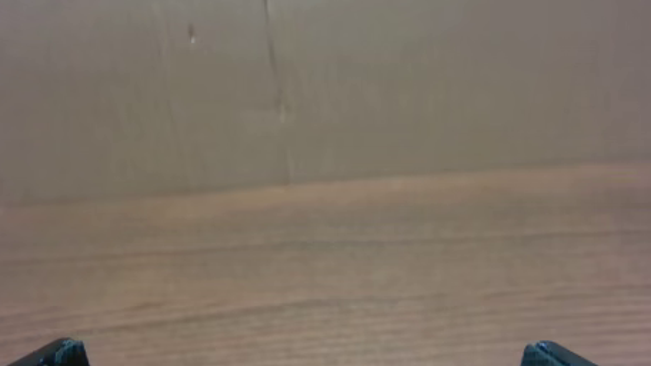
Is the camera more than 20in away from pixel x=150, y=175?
Yes.
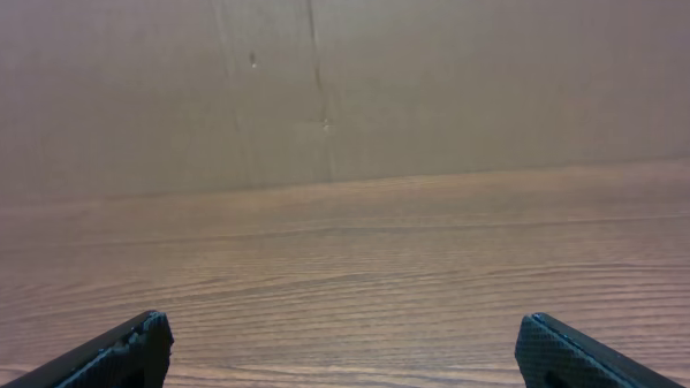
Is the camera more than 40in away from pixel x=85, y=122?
No.
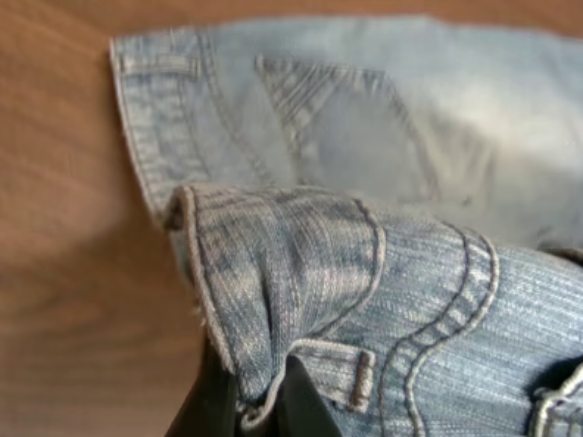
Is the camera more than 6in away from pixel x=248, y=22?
Yes.
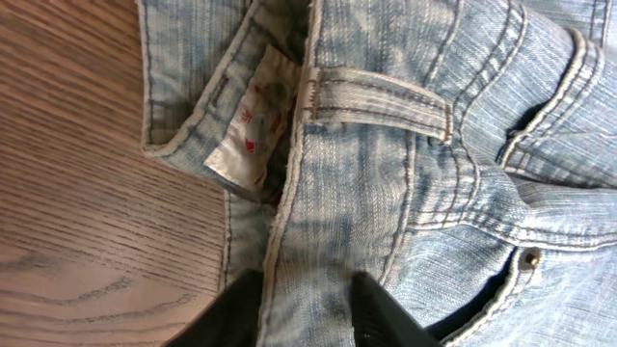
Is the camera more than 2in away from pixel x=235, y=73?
Yes.
